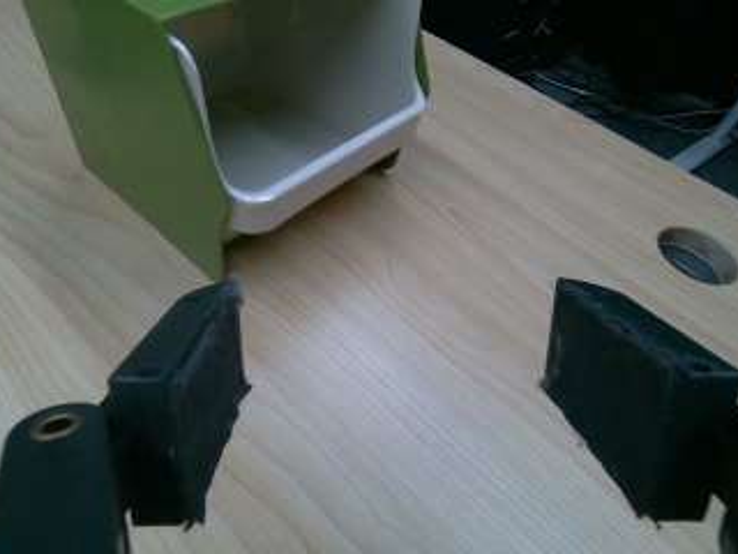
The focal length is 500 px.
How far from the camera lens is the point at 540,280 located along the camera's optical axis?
0.288 meters

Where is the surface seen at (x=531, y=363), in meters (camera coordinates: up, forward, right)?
(-0.043, 0.251, 0.080)

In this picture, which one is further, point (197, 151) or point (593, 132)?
point (593, 132)

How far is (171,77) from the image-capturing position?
177mm

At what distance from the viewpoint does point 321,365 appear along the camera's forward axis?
23.3cm

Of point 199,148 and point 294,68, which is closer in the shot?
point 199,148

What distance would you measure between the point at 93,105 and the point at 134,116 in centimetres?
4.2

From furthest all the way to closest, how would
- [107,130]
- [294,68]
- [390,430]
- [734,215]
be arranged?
[734,215], [294,68], [107,130], [390,430]

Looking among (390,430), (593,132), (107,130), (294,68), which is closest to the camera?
(390,430)

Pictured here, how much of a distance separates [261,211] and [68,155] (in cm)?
17.5

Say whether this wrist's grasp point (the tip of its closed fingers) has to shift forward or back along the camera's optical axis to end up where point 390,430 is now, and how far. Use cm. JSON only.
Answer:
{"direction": "forward", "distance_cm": 10.5}

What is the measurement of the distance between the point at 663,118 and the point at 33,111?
6.207ft

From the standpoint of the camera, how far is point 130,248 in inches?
10.28

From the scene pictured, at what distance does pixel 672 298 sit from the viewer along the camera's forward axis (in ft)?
0.966

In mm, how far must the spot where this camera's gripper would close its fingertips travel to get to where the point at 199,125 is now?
116

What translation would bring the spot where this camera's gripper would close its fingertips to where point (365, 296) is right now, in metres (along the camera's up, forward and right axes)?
(-0.004, 0.150, -0.007)

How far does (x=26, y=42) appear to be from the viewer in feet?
1.231

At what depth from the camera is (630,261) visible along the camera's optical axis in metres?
0.310

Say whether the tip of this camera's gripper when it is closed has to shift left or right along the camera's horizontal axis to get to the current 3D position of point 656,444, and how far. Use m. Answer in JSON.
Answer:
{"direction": "right", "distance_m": 0.035}

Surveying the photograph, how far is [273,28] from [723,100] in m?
1.993

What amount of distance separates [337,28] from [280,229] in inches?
4.71

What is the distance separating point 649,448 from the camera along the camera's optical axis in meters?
0.071

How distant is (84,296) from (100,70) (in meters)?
0.105

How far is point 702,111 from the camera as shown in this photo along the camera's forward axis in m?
1.737

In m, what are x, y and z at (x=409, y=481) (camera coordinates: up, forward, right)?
(-0.083, 0.204, 0.016)

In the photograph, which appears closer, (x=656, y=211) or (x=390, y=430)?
(x=390, y=430)

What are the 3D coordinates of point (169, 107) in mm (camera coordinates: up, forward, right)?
(65, 190, -77)
